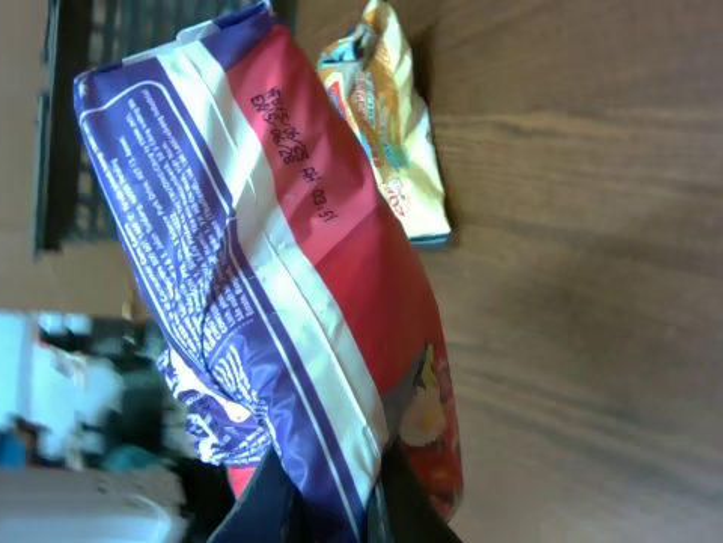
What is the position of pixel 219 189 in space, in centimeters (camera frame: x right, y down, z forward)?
(-2.3, -1.3, 7.6)

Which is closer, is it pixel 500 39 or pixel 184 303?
pixel 184 303

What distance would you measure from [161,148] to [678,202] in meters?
0.269

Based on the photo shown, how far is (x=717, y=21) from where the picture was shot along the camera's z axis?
0.251 meters

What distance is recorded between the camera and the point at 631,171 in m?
0.280

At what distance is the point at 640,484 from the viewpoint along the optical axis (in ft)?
0.874

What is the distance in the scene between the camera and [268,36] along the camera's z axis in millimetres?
85

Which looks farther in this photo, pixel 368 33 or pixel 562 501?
pixel 368 33

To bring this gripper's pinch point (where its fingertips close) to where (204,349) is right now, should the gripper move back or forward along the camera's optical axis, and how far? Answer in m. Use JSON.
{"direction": "back", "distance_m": 0.018}

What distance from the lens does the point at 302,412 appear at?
7.1 cm

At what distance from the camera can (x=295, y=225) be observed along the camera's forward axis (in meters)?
0.079

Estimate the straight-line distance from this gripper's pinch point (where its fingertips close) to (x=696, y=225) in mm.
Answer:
241

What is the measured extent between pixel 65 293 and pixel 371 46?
28.81 inches

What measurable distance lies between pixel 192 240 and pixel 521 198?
0.979 ft

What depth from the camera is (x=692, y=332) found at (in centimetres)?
25.2

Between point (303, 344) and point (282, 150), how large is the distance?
3.2cm

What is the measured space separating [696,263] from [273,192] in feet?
0.823

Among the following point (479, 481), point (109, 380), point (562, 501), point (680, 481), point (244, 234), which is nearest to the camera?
point (244, 234)

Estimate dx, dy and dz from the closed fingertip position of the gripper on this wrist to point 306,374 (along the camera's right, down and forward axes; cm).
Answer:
(-0.3, -1.9, -2.2)

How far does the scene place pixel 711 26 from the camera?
0.832ft

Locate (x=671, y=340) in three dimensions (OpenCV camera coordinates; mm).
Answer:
(159, 35, 259)

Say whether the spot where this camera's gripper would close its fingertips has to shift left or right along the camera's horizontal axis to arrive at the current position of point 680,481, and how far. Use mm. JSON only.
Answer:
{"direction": "right", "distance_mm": 164}

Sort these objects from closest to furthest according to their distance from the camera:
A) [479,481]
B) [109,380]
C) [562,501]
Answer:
[562,501] < [479,481] < [109,380]

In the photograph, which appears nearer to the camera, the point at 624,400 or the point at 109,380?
the point at 624,400

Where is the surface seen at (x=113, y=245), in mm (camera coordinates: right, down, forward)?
(-454, -48, 868)

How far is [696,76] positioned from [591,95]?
56mm

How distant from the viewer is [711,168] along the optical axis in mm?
250
